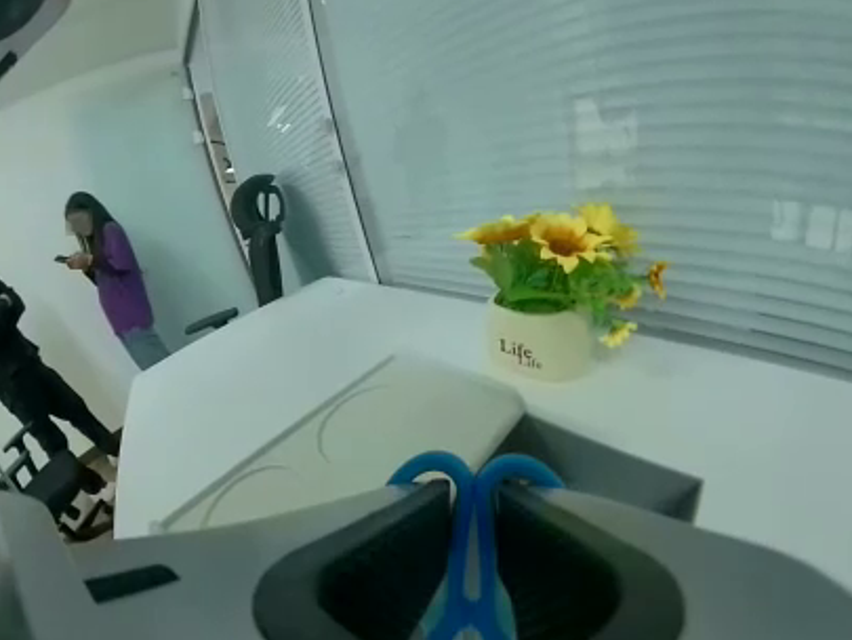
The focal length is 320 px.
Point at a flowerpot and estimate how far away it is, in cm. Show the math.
Location: (541, 346)
Endpoints: (489, 337), (589, 349)
Apparent span = √((589 − 489)² + (349 − 337)²) = 101 px
True span ≈ 10.4 cm
Depth = focal length × true span ÷ apparent span = 320 × 10.4 ÷ 101 = 33.0 cm
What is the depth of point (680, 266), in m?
0.32
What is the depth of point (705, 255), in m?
0.30
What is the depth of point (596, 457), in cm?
18.6
